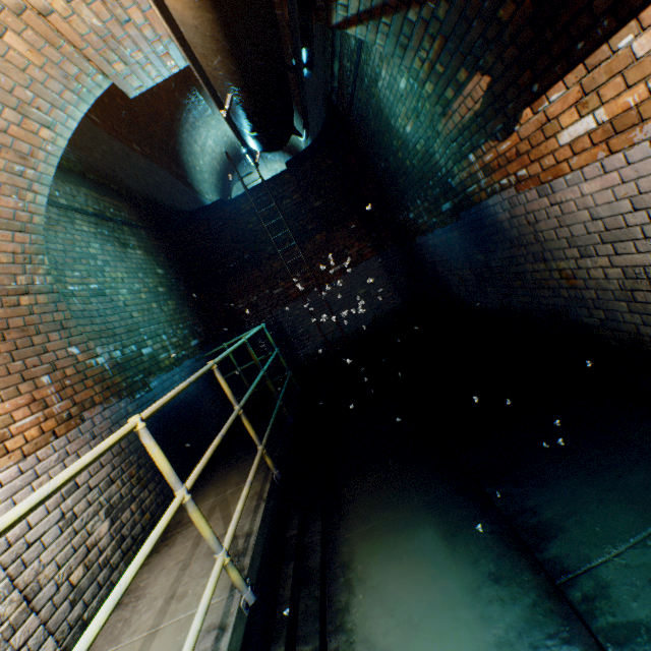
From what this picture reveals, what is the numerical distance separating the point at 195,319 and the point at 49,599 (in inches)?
192

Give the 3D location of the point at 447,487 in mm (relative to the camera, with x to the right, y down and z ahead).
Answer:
(1230, 1641, 3293)

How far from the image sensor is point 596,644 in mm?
1771

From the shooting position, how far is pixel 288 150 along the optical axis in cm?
1653

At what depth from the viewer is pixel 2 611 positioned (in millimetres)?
1936

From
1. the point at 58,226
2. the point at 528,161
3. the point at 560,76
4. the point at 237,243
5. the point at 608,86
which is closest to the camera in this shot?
the point at 608,86

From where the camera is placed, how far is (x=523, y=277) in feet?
11.3

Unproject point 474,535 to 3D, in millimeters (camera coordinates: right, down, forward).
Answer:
(1229, 1732, 2684)

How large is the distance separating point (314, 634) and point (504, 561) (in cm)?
151

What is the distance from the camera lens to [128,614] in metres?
2.29

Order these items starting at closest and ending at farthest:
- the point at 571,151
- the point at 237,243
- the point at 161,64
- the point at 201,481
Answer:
the point at 571,151, the point at 161,64, the point at 201,481, the point at 237,243

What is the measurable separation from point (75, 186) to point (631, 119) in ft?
21.1

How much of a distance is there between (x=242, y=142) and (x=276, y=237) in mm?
5366

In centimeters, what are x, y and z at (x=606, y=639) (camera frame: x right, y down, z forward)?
(145, 162, 168)

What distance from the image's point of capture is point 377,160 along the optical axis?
5.96 metres

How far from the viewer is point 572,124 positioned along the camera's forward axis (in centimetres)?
205

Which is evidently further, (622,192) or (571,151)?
(571,151)

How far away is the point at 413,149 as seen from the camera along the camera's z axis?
4391mm

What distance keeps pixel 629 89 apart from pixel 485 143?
50.3 inches

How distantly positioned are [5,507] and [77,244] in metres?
3.33

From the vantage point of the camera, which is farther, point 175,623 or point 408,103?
point 408,103

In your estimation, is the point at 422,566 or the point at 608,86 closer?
the point at 608,86

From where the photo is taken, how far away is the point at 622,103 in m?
1.73
